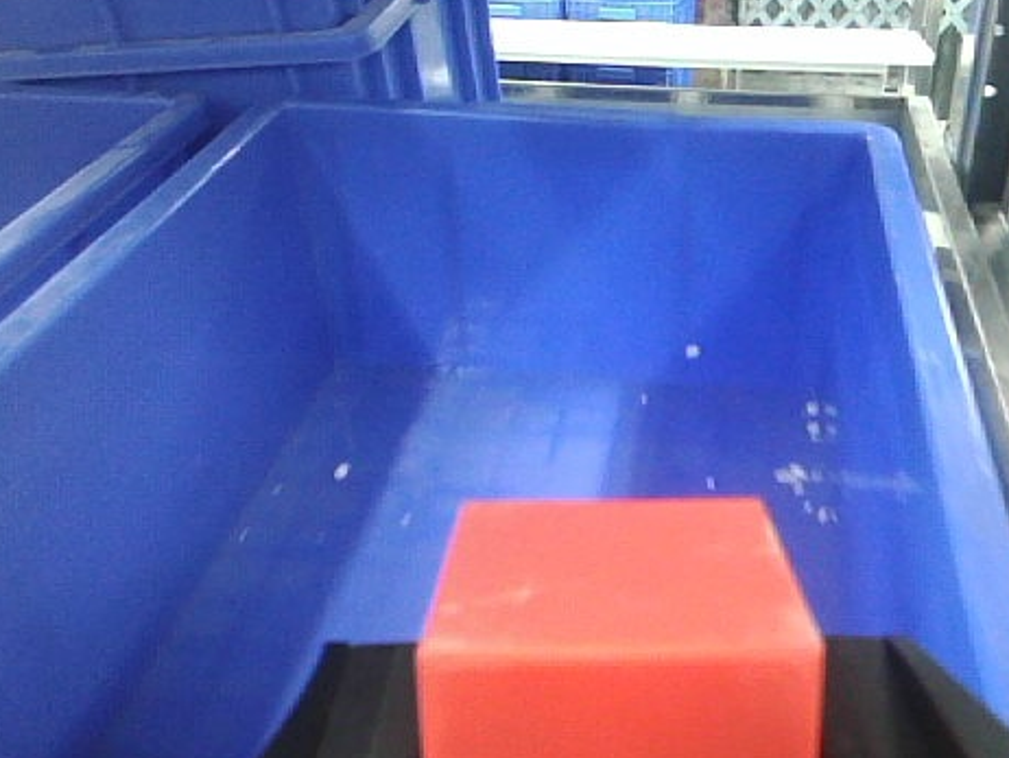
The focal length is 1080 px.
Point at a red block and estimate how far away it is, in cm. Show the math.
Location: (621, 719)
Edges: (420, 737), (822, 737)
Span in pixels = 822 - 420 = 402 px
Real span ≈ 3.4 cm
Depth = focal length × real span / span in pixels = 1080 × 3.4 / 402 = 9.1 cm
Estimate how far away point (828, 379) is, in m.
0.637
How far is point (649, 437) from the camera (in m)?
0.630
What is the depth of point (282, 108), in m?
0.605
